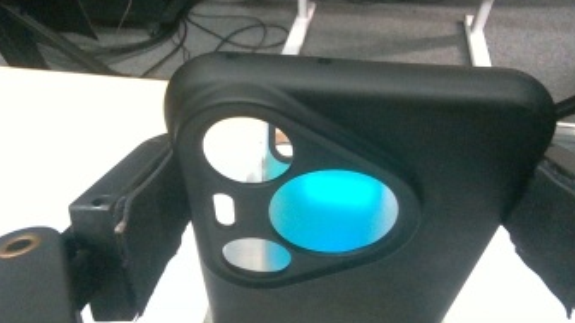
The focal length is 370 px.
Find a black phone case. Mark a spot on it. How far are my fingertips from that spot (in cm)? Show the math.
Where the fingertips would meet: at (333, 152), depth ≈ 11.2 cm
Black phone case: at (361, 209), depth ≈ 8.5 cm
Forward = object depth - fingertip depth = 8.5 - 11.2 = -2.7 cm
Right of the fingertips ≈ 0.4 cm
Down from the fingertips ≈ 1.2 cm
Total distance = sqrt(forward^2 + right^2 + down^2) = sqrt((-2.7)^2 + 0.4^2 + 1.2^2) = 3.0 cm
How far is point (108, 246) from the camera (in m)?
0.065
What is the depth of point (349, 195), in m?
0.083
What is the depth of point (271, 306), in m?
0.105
